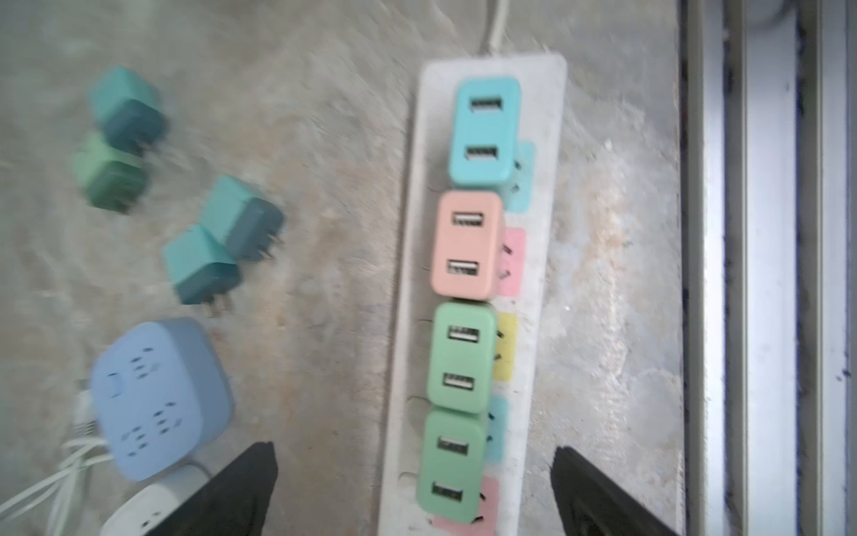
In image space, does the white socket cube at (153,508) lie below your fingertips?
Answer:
yes
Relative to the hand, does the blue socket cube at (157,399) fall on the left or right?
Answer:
left
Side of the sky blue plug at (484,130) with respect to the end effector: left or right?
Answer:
right
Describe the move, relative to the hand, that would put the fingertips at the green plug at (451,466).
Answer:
16 millimetres right / 29 millimetres down / 17 millimetres forward
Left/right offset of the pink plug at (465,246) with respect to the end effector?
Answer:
22 millimetres right
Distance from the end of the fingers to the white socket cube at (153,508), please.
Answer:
254 millimetres
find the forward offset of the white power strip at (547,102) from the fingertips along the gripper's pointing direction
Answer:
117 millimetres
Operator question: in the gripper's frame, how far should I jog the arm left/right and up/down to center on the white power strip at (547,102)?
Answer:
72 millimetres right / 98 millimetres up
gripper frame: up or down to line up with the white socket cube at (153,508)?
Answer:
down
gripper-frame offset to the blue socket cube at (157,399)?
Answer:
187 millimetres left / 81 millimetres down / 103 millimetres forward
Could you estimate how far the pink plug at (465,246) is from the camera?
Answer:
120 millimetres
